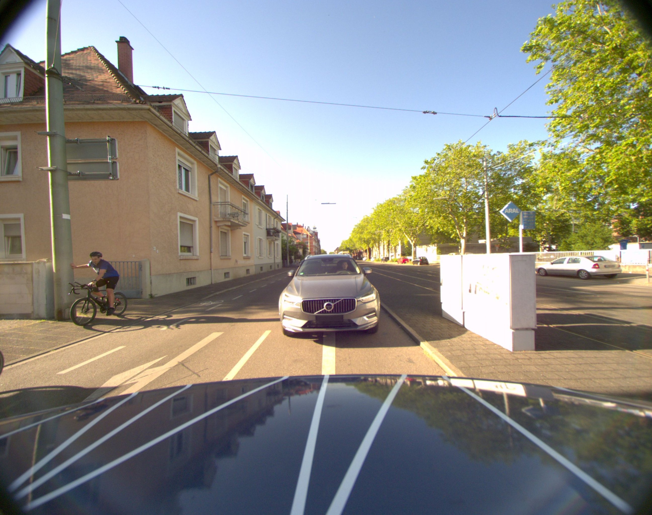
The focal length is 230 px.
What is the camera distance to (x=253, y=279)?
17.8 metres

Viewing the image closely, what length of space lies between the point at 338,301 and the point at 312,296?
1.65ft

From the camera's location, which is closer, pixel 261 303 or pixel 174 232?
pixel 261 303

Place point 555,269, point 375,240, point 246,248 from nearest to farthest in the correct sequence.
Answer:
point 555,269 → point 246,248 → point 375,240

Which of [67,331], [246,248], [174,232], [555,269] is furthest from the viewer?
[246,248]

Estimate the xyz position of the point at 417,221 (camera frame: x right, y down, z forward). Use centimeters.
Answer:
(1413, -604, 3580)

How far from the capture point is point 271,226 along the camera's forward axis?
95.4ft

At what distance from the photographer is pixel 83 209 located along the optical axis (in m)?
9.18

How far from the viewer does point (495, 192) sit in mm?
26660

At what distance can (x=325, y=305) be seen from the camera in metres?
3.83

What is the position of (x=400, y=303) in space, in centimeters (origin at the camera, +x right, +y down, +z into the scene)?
(241, 143, 751)

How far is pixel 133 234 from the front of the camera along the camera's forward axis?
30.3 feet

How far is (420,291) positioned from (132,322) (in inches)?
401

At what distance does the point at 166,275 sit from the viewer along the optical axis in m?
10.2

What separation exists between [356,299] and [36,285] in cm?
807

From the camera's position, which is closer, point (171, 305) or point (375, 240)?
point (171, 305)

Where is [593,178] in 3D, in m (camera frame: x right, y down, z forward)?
(14.70, -4.48, 12.64)

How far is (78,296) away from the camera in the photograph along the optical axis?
18.5ft

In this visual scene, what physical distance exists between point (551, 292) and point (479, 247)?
40415 millimetres

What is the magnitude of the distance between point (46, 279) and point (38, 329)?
1.25 metres

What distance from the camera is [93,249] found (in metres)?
9.25

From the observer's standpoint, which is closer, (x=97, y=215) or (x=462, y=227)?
(x=97, y=215)

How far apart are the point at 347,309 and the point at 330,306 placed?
0.94 ft
